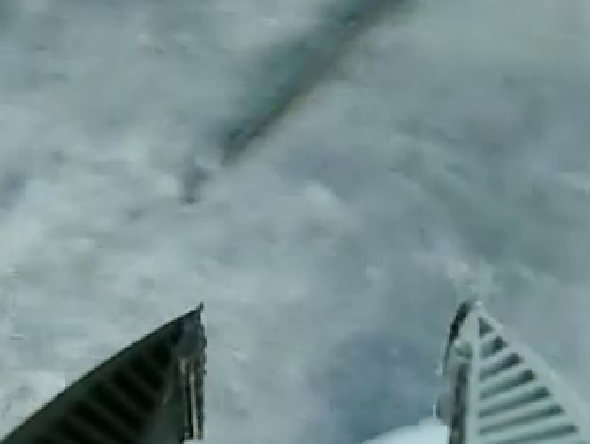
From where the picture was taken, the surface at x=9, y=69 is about 19 centimetres away.
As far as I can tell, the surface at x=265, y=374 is 21 centimetres from the camera.
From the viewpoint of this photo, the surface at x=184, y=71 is 19 centimetres away.
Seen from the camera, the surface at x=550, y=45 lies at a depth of 18 centimetres.
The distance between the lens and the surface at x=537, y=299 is 20 centimetres.
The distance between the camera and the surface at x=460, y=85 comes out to 19 centimetres.
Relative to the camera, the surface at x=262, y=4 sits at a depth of 18 centimetres.
